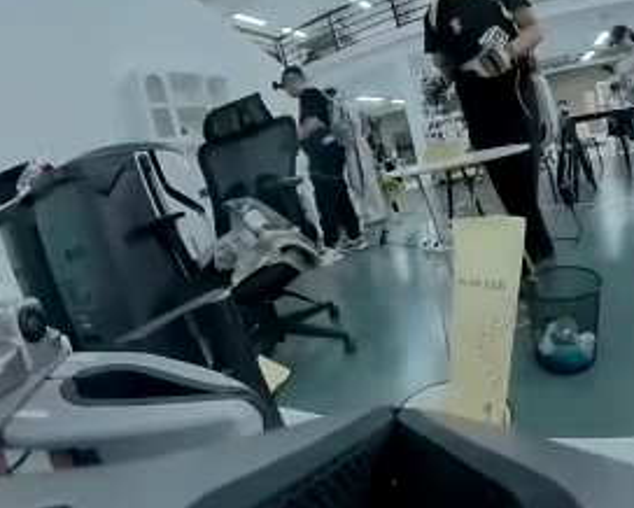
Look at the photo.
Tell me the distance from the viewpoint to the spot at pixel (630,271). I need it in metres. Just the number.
1.143
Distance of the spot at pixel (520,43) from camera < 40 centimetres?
no
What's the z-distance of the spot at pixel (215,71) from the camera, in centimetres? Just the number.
342.7
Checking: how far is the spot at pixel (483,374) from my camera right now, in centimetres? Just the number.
18.6
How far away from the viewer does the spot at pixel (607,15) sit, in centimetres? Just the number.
347.7
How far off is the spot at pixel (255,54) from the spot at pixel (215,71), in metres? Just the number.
0.765
